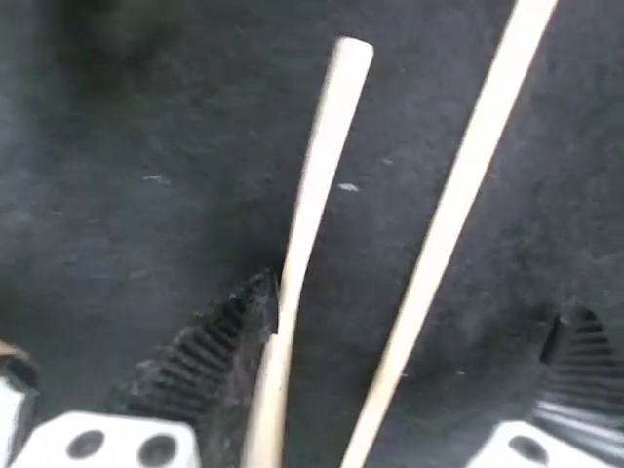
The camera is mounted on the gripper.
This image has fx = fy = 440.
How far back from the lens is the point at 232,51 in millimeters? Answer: 97 mm
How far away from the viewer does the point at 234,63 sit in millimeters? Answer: 98 mm
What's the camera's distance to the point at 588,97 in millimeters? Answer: 100 mm
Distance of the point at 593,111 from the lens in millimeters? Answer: 102 mm
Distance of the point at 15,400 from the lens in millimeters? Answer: 148 mm
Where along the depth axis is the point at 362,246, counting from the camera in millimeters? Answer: 119 mm
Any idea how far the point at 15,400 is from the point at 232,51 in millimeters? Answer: 136 mm
